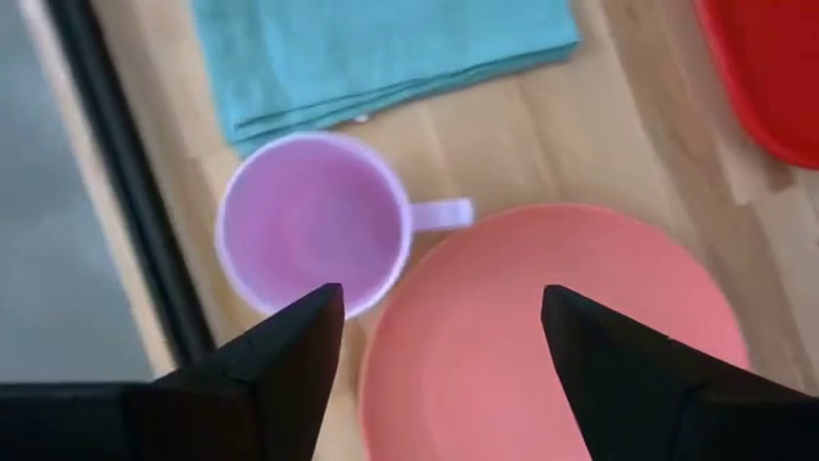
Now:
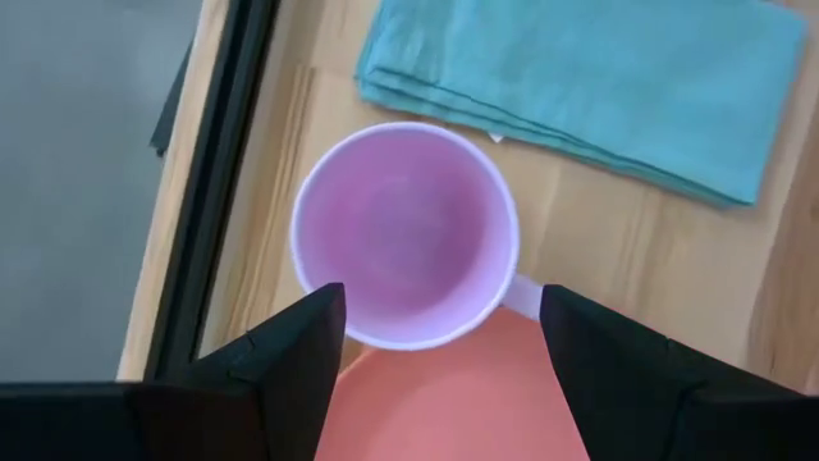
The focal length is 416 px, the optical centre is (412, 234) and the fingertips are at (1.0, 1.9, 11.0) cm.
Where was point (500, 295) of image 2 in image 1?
[410, 227]
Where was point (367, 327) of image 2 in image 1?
[352, 301]
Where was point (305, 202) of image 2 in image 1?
[228, 244]
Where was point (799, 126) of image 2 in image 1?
out of view
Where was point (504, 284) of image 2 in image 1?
[408, 219]
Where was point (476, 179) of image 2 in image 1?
[350, 159]
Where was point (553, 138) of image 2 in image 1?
[404, 91]
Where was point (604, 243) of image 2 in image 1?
[498, 144]
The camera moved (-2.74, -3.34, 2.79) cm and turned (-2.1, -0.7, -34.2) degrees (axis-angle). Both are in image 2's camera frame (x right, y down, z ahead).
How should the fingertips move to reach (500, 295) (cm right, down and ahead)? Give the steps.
In image 1: (410, 227)
Lens distortion: small
Without the rotation = (410, 227) rotated by (2.1, 0.7, 34.2) degrees = (423, 214)
Shift in y = 214 - 295 = -81 px
Pixels from centre = 214 - 234 = -20 px
Depth = (focal length × move down - pixels from centre × move ahead) / shift = (416 × (-3.34) - (-20) × 2.79) / (-81) = (-1389.44 - (-55.8)) / (-81) = -1333.64 / (-81) = 16.5 cm
Right of the camera = (x - centre x) × depth / focal length = (500 - 412) × 16.5 / 416 = 3.5 cm
Down from the camera = (y - centre y) × depth / focal length = (295 - 234) × 16.5 / 416 = 2.4 cm
From the fingertips = (right, down, depth) - fingertips = (3.5, 2.4, 16.5) - (1.0, 1.9, 11.0) = (2.5, 0.5, 5.5) cm
Would the fingertips close on that exact spot? no
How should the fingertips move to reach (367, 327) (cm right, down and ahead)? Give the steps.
In image 1: (352, 301)
Lens distortion: small
Without the rotation = (352, 301) rotated by (2.1, 0.7, 34.2) degrees = (334, 243)
Shift in y = 243 - 327 = -84 px
Pixels from centre = 243 - 234 = 9 px
Depth = (focal length × move down - pixels from centre × move ahead) / shift = (416 × (-3.34) - 9 × 2.79) / (-84) = (-1389.44 - 25.11) / (-84) = -1414.55 / (-84) = 16.8 cm
Right of the camera = (x - centre x) × depth / focal length = (367 - 412) × 16.8 / 416 = -1.8 cm
Down from the camera = (y - centre y) × depth / focal length = (327 - 234) × 16.8 / 416 = 3.8 cm
From the fingertips = (right, down, depth) - fingertips = (-1.8, 3.8, 16.8) - (1.0, 1.9, 11.0) = (-2.8, 1.9, 5.8) cm
Would the fingertips close on that exact spot? no
